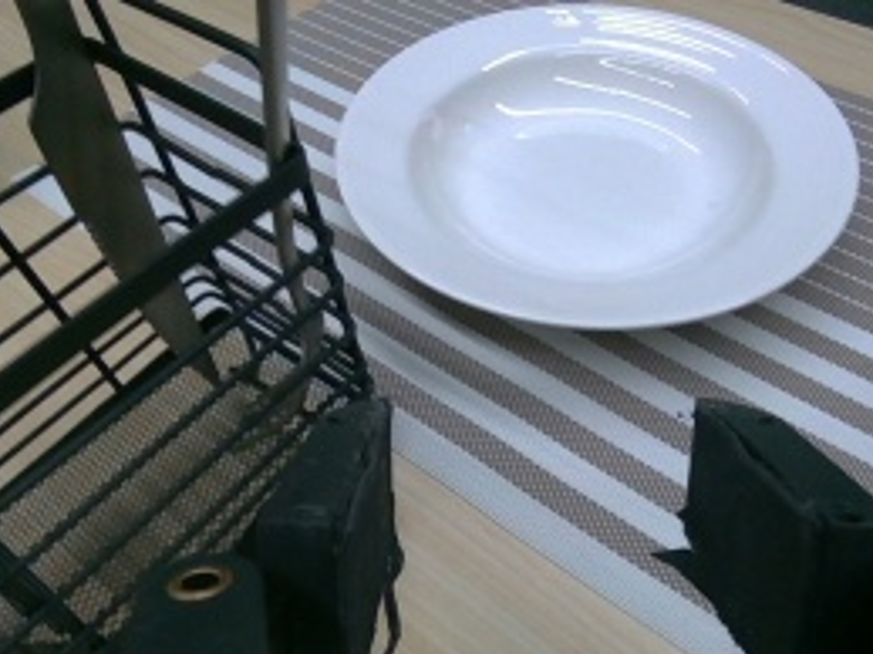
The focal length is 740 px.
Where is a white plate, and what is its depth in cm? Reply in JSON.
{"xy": [601, 170], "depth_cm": 33.0}
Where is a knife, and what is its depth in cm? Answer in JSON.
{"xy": [75, 126], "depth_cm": 18.0}
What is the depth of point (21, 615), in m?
0.220
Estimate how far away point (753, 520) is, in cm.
8.1
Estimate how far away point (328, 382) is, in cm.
24.0
